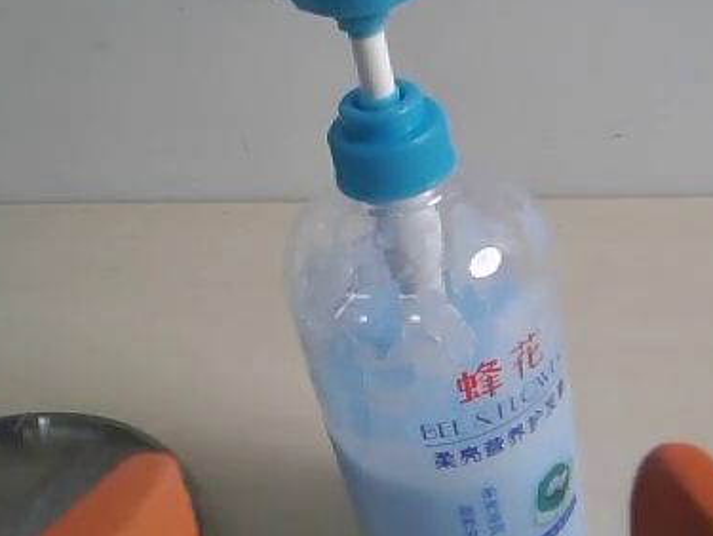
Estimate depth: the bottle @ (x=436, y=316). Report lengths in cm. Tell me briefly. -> The bottle @ (x=436, y=316) lies at roughly 26.5 cm from the camera.
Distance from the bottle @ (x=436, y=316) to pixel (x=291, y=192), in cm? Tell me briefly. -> The segment joining pixel (x=291, y=192) and the bottle @ (x=436, y=316) has a length of 39.6 cm.
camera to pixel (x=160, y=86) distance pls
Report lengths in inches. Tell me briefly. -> From where the picture was taken, pixel (x=160, y=86) is about 24.7 in away.
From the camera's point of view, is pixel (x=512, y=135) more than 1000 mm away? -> No.
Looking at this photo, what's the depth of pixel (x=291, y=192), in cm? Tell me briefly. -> The depth of pixel (x=291, y=192) is 65.0 cm.
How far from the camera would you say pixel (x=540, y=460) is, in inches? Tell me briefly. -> The range from the camera to pixel (x=540, y=460) is 11.8 in.
